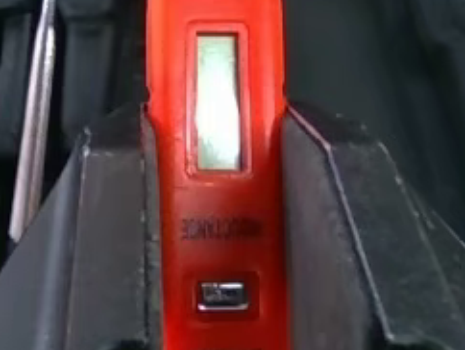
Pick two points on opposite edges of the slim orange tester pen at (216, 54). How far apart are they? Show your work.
Physical size ≈ 1.7 cm
Opposite edges: (149, 56), (281, 53)
Size in pixels = sqrt((281 - 149)^2 + (56 - 53)^2) = 132 px
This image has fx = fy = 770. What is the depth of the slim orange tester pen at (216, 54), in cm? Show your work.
Distance from the camera = focal length * physical size / size in pixels = 770 * 1.7 / 132 = 9.9 cm
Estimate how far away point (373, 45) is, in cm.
17.1
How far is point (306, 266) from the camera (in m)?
0.08
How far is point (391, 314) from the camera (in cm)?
6.1
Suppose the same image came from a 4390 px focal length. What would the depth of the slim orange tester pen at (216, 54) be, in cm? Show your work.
Distance from the camera = focal length * physical size / size in pixels = 4390 * 1.7 / 132 = 56.5 cm
